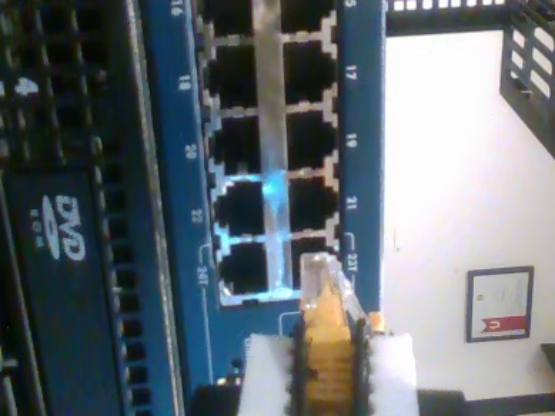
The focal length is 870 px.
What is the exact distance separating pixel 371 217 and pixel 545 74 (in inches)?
14.90

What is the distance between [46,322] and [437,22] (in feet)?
2.598

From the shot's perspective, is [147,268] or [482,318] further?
[482,318]

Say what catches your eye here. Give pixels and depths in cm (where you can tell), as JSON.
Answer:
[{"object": "blue switch", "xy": [189, 312], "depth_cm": 18.5}, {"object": "yellow-orange cable", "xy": [327, 399]}]

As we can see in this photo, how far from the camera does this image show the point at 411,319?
13.694 feet

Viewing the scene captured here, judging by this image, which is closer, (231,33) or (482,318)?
(231,33)

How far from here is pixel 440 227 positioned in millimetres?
3958

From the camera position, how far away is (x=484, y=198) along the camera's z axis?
389.3 centimetres

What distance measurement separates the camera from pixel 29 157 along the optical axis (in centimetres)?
15.5

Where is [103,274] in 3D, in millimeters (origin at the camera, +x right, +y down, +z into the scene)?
(-33, 12, 168)

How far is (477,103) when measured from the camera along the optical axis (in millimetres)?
3668

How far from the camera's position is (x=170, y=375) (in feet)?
0.597

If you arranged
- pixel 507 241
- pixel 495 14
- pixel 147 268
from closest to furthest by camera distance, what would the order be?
pixel 147 268 → pixel 495 14 → pixel 507 241

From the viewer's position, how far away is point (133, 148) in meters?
0.158

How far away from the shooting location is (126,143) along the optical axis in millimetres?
157

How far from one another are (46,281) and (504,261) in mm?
4040

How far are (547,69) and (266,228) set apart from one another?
38.8 centimetres

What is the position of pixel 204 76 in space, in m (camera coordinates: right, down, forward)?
(-0.013, -0.024, 0.161)
